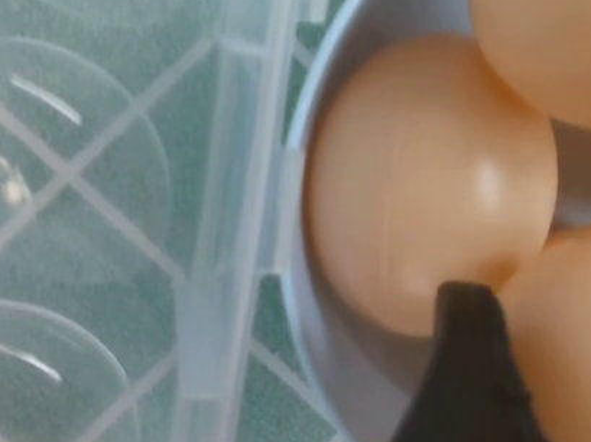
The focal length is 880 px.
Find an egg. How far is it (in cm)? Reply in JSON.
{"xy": [431, 185], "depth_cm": 12.7}
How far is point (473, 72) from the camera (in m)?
0.130
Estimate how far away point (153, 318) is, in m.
0.182
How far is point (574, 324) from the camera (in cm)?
11.4
